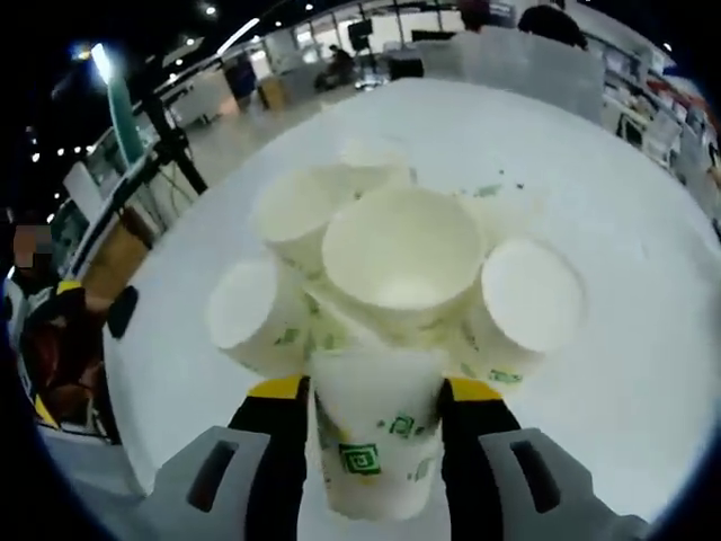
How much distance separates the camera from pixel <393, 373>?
~0.088 meters
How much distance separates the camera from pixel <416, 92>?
~0.517 meters
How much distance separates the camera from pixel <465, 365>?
~0.111 meters
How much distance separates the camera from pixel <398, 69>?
~2.926 meters
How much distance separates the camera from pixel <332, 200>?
~0.132 meters
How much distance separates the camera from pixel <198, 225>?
~0.309 meters
